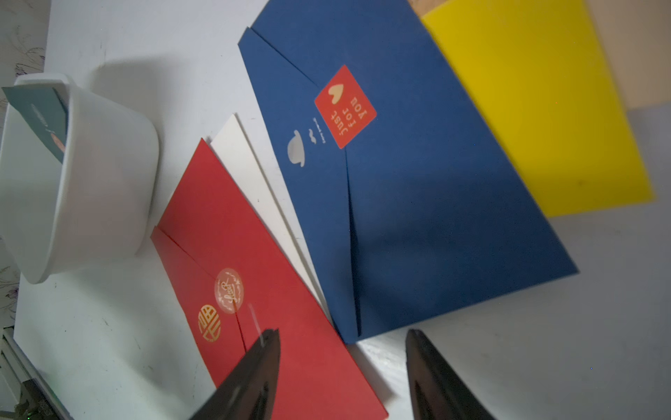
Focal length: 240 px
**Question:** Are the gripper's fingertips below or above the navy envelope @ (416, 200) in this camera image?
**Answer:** The gripper's fingertips appear below the navy envelope @ (416, 200) in the camera image.

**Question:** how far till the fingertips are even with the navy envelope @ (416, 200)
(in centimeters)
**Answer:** 4.0 centimeters.

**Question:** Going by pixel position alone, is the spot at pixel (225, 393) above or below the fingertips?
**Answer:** In the camera image, the spot at pixel (225, 393) is below the fingertips.

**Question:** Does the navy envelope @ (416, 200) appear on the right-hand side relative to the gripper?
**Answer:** yes

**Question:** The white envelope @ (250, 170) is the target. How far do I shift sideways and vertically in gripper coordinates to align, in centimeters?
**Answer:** Move 6.7 centimeters to the left and 3.3 centimeters up.

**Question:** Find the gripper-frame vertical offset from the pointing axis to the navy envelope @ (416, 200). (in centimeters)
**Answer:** The TCP, moving up or down in the gripper frame to center on the navy envelope @ (416, 200), needs to go 4.1 centimeters up.

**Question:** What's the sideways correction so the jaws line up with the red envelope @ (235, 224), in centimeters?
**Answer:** Just about 7.8 centimeters to the left.

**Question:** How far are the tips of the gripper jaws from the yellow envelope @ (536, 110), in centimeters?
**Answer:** I estimate 11.6 centimeters.

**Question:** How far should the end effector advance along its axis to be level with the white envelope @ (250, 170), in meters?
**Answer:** The white envelope @ (250, 170): 0.105 meters.

